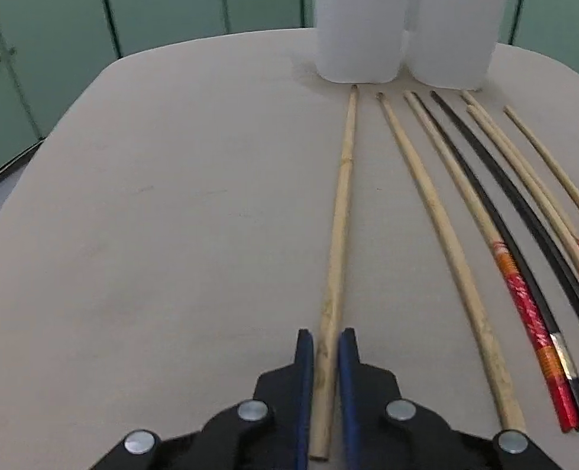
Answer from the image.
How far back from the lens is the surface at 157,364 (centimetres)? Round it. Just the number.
13

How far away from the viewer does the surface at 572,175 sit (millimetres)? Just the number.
182

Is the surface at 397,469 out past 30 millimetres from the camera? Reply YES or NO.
YES

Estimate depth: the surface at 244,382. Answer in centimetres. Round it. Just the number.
12

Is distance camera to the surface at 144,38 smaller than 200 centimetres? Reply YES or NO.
YES

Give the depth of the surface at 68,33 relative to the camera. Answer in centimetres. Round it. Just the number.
104

